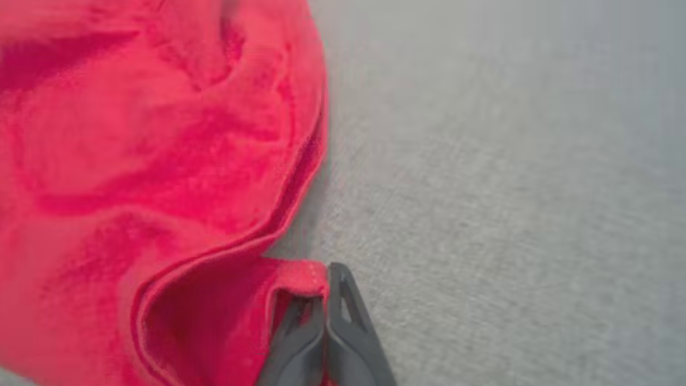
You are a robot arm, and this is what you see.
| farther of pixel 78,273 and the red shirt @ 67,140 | The red shirt @ 67,140. |
